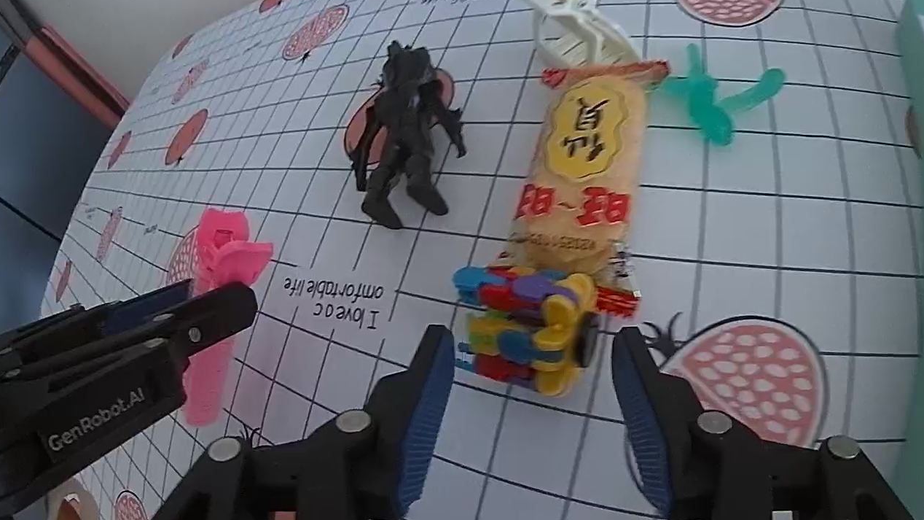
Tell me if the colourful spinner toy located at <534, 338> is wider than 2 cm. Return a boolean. True
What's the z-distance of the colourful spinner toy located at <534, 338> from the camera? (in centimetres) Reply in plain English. That's 12.8 cm.
